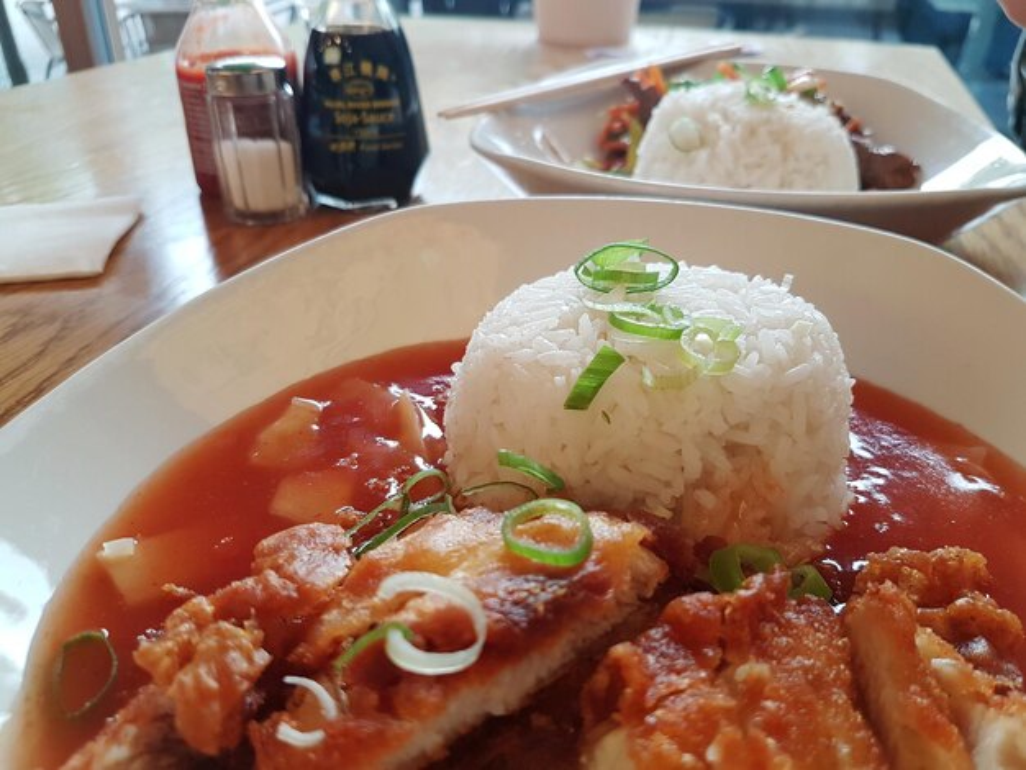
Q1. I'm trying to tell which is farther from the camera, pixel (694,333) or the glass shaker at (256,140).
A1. the glass shaker at (256,140)

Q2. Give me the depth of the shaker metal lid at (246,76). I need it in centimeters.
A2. 65.2 cm

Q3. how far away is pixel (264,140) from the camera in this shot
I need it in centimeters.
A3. 66.7 cm

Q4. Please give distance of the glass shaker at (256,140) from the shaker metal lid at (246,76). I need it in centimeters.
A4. 3.2 cm

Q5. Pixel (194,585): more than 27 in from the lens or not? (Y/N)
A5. N

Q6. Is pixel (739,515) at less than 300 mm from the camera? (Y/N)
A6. N

